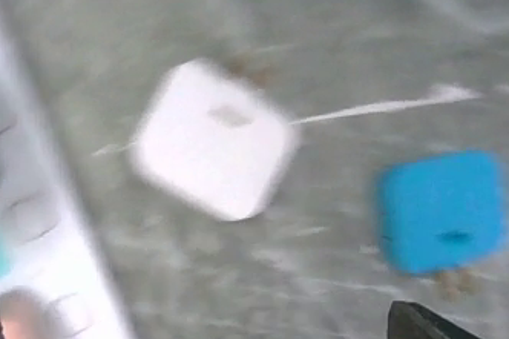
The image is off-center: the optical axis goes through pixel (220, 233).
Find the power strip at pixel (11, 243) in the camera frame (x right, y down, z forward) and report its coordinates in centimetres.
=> (-8.2, 0.4, 26.1)
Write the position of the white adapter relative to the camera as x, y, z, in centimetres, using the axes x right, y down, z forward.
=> (-0.2, -3.9, 29.5)
